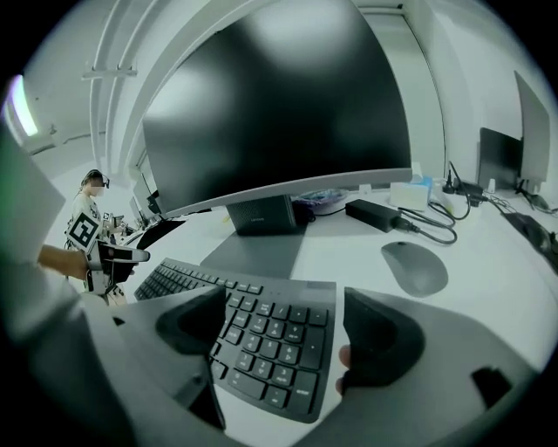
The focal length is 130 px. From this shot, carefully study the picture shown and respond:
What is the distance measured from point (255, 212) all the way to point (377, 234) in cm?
26.2

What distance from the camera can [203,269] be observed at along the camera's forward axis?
0.222 meters

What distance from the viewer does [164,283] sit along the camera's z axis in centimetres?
20.5

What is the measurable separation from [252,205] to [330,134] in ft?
0.688

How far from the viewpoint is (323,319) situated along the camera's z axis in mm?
107

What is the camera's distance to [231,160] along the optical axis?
179mm

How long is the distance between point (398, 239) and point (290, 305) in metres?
0.220

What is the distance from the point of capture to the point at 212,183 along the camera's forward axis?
0.210m

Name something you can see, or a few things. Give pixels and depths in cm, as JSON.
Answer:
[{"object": "keyboard", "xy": [275, 336], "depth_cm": 10.3}]

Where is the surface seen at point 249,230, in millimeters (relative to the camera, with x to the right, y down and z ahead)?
(-79, 20, 328)

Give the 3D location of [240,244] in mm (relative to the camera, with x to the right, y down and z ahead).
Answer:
(-97, 54, 302)

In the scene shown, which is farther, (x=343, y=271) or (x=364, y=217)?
(x=364, y=217)

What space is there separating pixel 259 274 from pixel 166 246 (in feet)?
1.697

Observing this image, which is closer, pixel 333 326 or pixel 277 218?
pixel 333 326

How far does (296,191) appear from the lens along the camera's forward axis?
167mm

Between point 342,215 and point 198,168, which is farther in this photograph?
point 342,215

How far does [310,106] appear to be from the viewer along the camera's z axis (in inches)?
4.69

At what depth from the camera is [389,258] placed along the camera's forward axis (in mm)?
162
